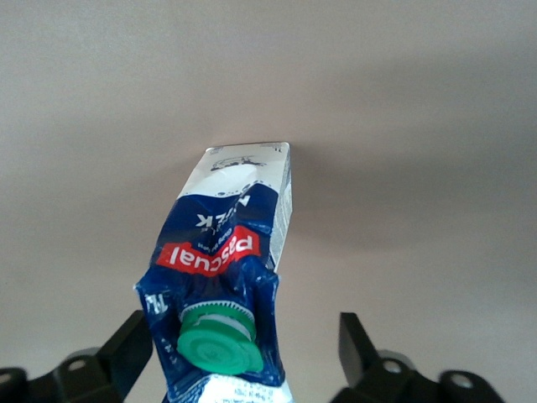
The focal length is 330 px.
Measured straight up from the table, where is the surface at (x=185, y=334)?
0.195 meters
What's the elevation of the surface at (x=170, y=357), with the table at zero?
0.194 meters
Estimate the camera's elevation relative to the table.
0.280 meters
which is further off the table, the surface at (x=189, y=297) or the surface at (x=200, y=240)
the surface at (x=189, y=297)
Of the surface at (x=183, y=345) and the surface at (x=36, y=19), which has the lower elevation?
the surface at (x=36, y=19)
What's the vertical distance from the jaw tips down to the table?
0.161 meters
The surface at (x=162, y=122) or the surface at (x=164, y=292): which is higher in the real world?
the surface at (x=164, y=292)
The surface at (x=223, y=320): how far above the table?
0.192 meters
